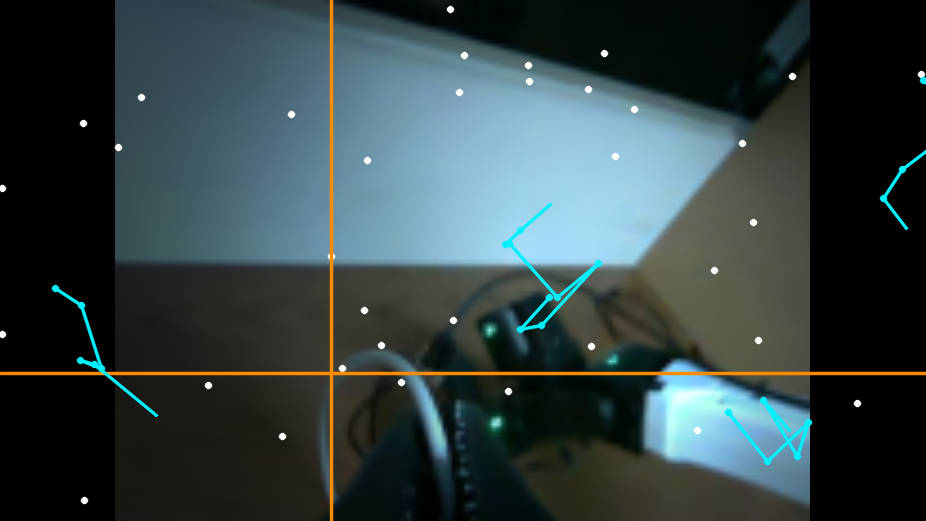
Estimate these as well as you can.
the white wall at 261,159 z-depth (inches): 23
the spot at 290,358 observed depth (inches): 24
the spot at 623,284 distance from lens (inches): 43
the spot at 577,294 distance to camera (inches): 39
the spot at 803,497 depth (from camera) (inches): 11
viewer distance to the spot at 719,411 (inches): 12
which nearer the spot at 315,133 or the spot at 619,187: spot at 315,133
